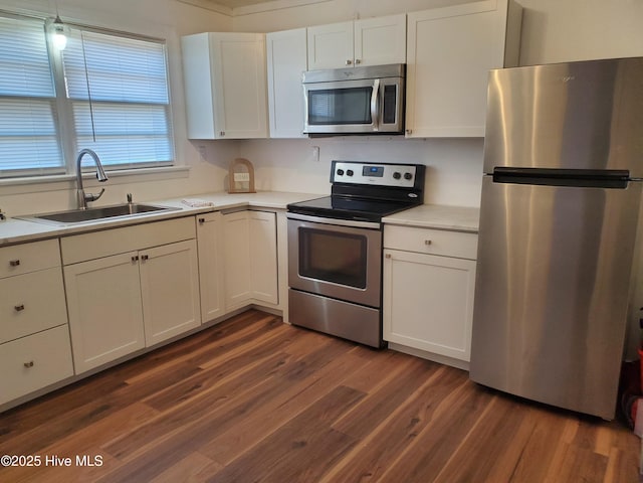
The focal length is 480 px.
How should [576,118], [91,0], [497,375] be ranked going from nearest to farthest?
1. [576,118]
2. [497,375]
3. [91,0]

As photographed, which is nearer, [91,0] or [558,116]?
[558,116]

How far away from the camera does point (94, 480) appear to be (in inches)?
77.7

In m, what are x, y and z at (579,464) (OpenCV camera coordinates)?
(1.11, 0.96, 2.05)

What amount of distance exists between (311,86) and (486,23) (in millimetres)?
1197

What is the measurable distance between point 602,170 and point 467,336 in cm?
115

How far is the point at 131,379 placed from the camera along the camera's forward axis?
2.80 m

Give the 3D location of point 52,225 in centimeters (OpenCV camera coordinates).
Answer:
(-145, -8, 258)

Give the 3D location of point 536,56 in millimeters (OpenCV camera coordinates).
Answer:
(1281, -1101, 2848)

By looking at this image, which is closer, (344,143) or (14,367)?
(14,367)

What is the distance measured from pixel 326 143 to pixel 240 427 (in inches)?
89.1

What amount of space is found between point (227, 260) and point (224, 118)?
1096 millimetres

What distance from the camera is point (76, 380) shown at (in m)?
2.76

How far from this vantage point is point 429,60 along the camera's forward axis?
2.86 meters

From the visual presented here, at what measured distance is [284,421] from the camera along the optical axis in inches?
93.6

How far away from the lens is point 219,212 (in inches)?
134

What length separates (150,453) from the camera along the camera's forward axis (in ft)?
7.03

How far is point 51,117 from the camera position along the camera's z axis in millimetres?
3016

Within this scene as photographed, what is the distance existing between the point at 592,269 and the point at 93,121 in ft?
10.2

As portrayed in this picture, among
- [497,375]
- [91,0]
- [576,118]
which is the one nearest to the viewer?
[576,118]

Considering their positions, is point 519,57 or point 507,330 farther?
point 519,57

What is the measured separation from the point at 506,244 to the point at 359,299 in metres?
1.07

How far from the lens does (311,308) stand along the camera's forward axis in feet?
11.1
